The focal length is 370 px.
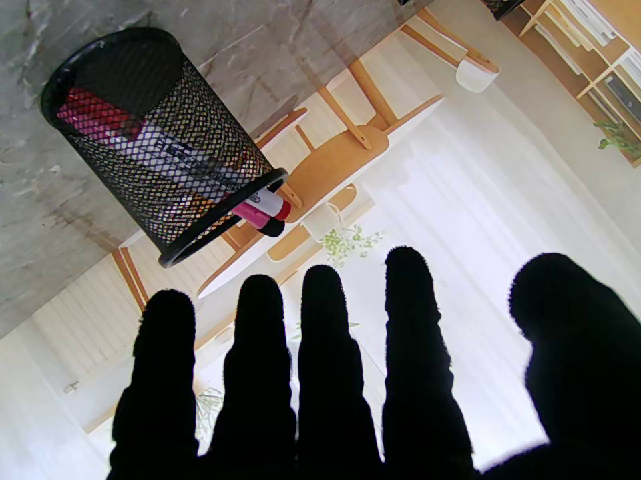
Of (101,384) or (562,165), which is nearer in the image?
(562,165)

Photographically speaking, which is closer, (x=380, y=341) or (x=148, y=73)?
(x=148, y=73)

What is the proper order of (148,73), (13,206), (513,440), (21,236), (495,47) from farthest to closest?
(495,47) > (513,440) > (21,236) > (13,206) > (148,73)

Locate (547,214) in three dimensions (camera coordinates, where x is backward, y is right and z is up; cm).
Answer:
(-44.0, 28.6, 3.2)

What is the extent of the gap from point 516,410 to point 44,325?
61.8cm

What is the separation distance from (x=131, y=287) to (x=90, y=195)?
234 mm

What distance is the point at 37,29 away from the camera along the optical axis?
0.487 ft

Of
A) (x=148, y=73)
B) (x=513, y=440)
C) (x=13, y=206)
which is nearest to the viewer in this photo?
(x=148, y=73)

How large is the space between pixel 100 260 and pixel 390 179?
401 millimetres

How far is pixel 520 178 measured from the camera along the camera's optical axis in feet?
1.467

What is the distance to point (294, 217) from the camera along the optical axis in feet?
1.577

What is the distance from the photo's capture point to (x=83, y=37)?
0.547 ft

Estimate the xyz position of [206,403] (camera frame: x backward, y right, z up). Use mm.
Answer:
(-494, -150, -219)

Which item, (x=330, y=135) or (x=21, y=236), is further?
(x=330, y=135)

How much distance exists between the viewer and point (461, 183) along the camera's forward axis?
454mm

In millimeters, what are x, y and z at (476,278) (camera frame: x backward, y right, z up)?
(-442, 195, -48)

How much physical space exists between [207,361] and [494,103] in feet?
1.677

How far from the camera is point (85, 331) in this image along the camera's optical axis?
0.505 metres

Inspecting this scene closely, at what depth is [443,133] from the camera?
0.464 metres

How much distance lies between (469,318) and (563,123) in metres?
0.280

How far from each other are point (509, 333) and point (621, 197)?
226 mm

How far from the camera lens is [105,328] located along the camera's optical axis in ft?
1.659

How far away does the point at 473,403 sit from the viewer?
1.409 feet
